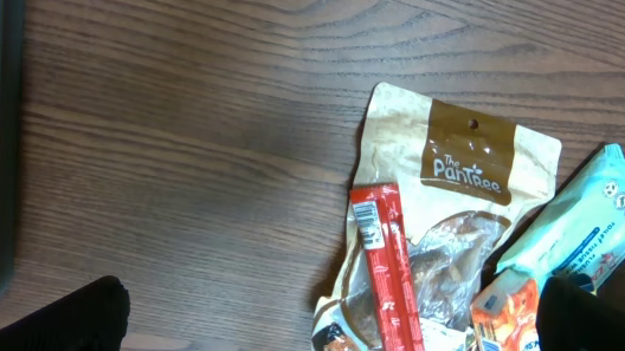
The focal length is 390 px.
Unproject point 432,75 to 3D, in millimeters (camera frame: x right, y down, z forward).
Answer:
(85, -71, 267)

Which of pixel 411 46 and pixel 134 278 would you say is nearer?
pixel 411 46

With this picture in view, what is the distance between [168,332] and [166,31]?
0.223 metres

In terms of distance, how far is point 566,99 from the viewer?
279 millimetres

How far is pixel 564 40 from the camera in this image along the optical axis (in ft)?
0.877

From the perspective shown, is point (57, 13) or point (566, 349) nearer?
point (566, 349)

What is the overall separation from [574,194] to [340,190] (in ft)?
0.588

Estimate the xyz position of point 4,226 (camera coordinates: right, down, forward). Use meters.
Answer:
(-0.197, 0.033, 0.253)

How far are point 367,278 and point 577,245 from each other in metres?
0.165

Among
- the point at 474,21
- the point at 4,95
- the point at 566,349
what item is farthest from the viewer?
the point at 474,21

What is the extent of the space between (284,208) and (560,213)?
0.208 meters

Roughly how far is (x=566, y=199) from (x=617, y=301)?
0.130m

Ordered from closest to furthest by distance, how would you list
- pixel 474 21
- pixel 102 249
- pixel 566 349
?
pixel 566 349 < pixel 474 21 < pixel 102 249

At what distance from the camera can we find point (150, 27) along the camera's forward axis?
0.245 metres

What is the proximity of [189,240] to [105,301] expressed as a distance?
0.211 metres

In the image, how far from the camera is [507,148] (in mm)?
273

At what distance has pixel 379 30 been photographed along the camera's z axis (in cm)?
25.6

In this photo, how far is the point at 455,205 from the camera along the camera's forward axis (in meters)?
0.265

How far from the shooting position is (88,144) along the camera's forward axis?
261mm

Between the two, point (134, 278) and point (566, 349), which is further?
point (134, 278)

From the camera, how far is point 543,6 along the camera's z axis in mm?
260

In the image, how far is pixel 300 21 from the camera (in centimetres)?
25.1

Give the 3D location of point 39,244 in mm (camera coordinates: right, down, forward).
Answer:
(-191, 48, 277)
